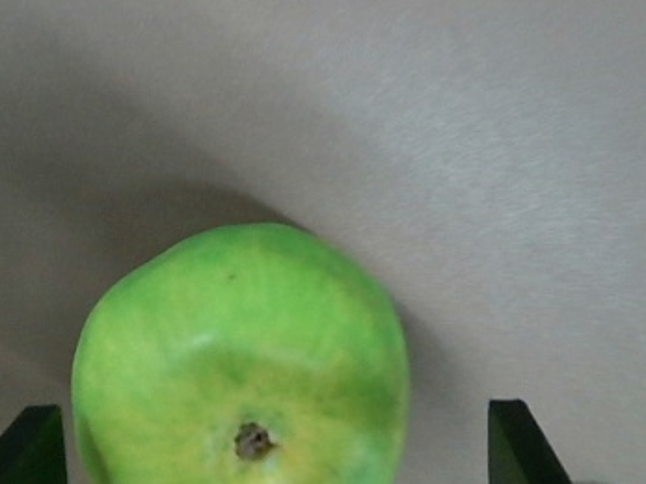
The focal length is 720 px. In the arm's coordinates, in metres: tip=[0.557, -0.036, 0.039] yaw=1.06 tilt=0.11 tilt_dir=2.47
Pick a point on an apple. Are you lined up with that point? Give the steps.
Apple: at (239, 369)
Going straight down, the gripper lands at: (277, 415)
Gap right in the image ≈ -0.006 m
Gap up in the image ≈ 0.021 m
Image right, in the arm's axes = (cos(yaw), sin(yaw)) = (cos(1.06), sin(1.06)) = (0.489, 0.872)
Image up, in the arm's axes = (-sin(yaw), cos(yaw)) = (-0.872, 0.489)
Move = gap right × image right + gap up × image up = -0.006 × (0.489, 0.872) + 0.021 × (-0.872, 0.489) = (-0.021, 0.005) m
Target = tip + move = (0.557, -0.036) + (-0.021, 0.005) = (0.536, -0.031) m
Distance to move = √((-0.021)² + 0.005²) = 0.022 m
Lined up (within 0.02 m)? 0.022 ≥ 0.02, so no
